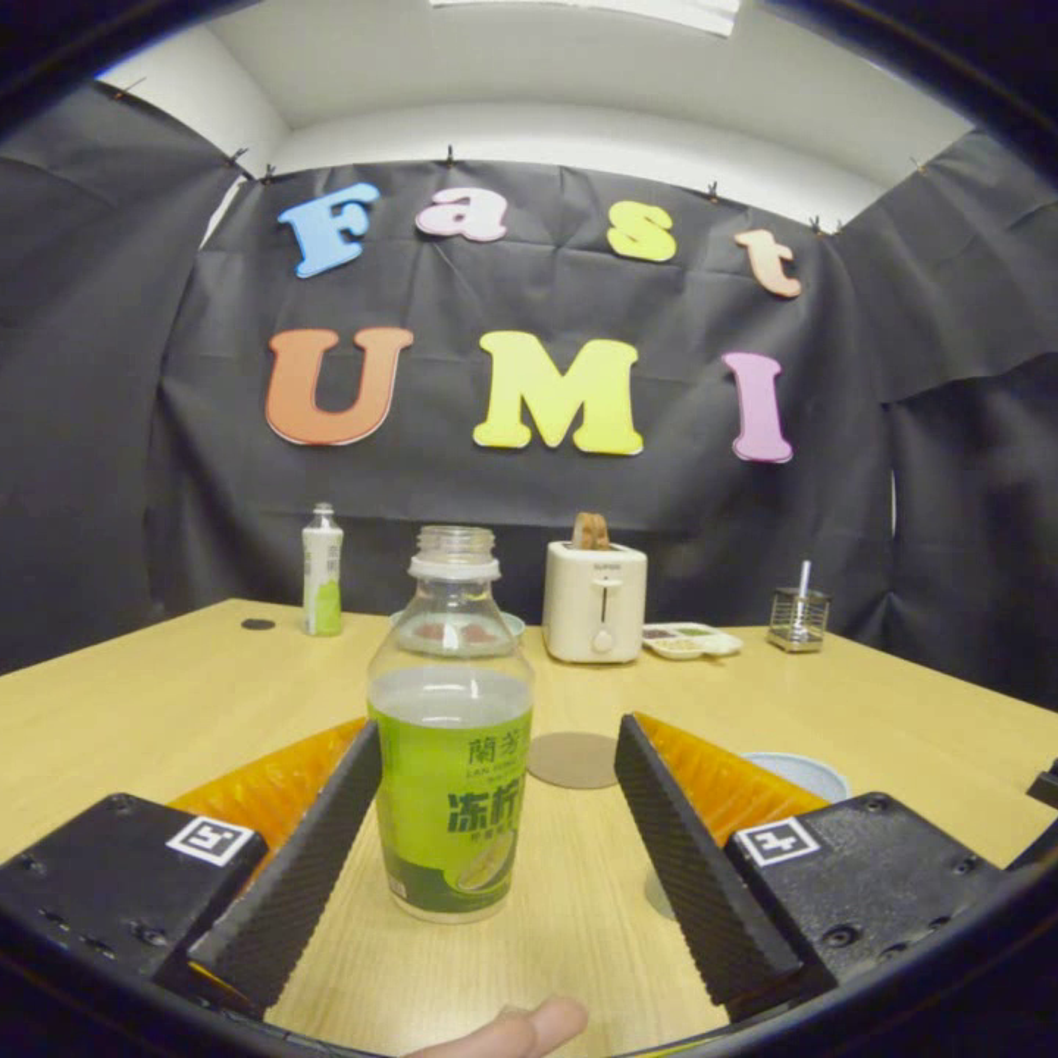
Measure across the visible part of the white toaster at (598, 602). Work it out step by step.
True span ≈ 13.0 cm
Opposite edges: (544, 600), (644, 605)
Span in the image = √((644 - 544)² + (605 - 600)²) = 100 px
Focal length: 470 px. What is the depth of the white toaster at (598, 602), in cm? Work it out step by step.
Distance from the camera = focal length × true span / span in the image = 470 × 13.0 / 100 = 61.1 cm
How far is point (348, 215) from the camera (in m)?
0.863
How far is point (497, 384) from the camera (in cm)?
88.9
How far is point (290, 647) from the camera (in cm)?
56.1
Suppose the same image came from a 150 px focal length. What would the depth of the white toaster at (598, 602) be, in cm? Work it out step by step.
Distance from the camera = focal length × true span / span in the image = 150 × 13.0 / 100 = 19.5 cm
